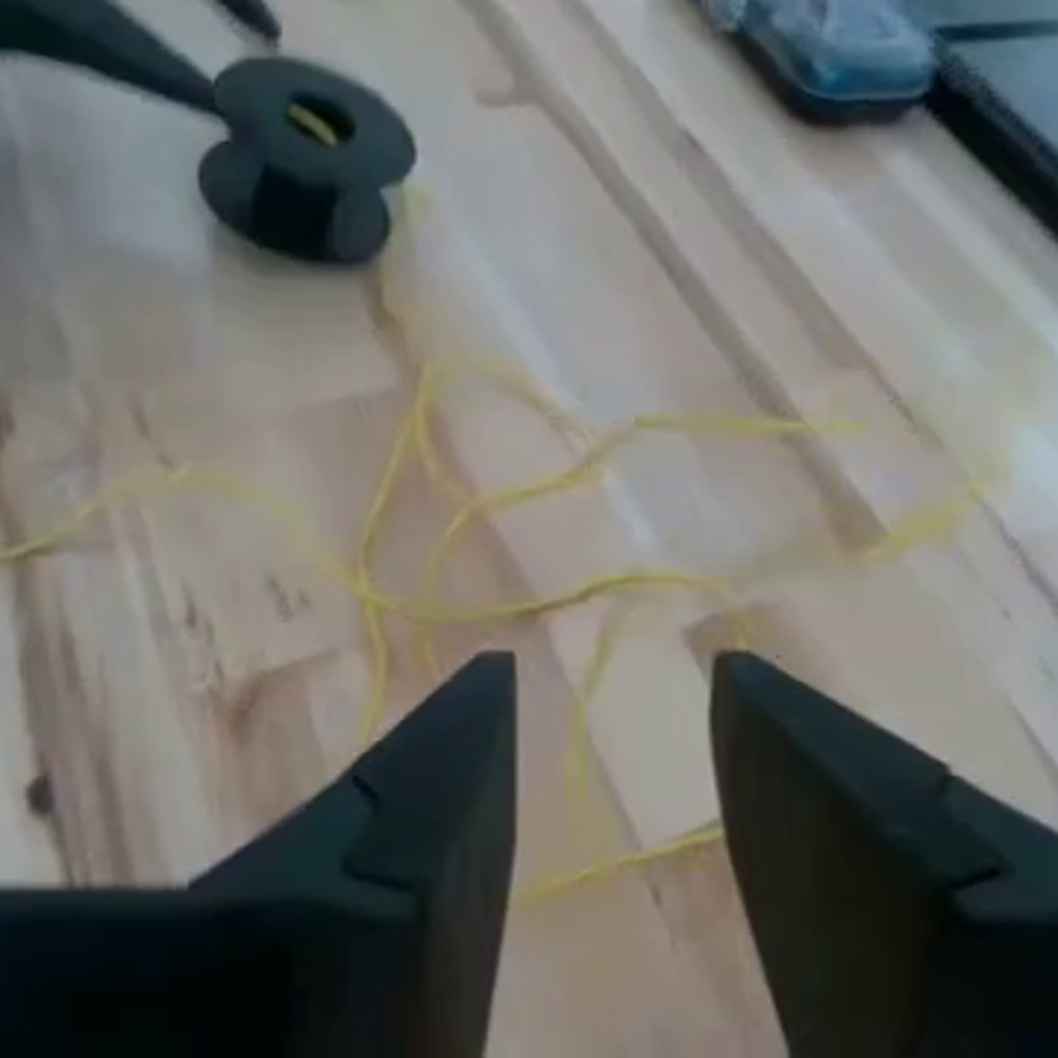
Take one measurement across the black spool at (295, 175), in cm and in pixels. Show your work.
Actual size ≈ 6.8 cm
Opposite edges: (271, 251), (330, 72)
Size in the image = √((330 − 271)² + (251 − 72)²) = 188 px
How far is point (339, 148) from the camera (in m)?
0.323
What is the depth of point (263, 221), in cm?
32.8
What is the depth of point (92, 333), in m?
0.305
